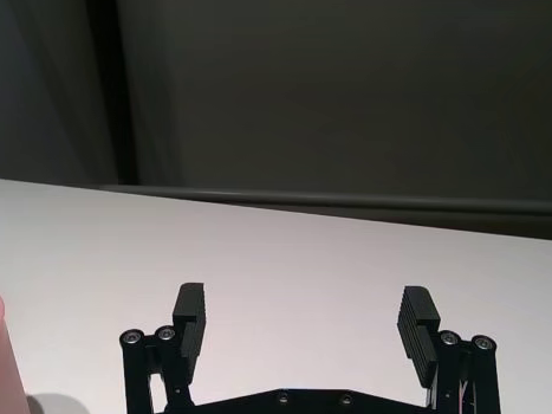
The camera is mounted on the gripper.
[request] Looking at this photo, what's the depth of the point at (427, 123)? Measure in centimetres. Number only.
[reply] 90.4
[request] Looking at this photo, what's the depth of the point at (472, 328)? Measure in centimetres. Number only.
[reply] 32.0
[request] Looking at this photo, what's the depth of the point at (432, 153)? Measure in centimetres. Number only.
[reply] 93.0
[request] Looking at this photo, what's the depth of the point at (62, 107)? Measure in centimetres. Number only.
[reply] 81.8
